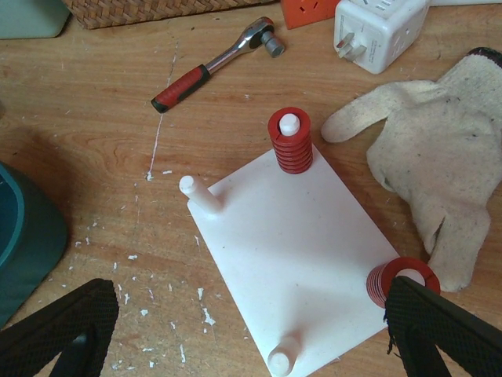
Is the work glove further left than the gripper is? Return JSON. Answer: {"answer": false}
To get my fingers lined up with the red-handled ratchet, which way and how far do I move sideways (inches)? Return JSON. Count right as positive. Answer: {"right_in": -1.7}
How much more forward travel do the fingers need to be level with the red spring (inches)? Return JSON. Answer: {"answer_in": 5.2}
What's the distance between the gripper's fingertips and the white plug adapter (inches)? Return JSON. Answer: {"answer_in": 9.5}
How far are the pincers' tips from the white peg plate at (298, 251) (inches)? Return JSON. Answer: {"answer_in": 5.6}
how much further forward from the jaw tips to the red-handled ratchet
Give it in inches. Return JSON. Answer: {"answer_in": 10.4}
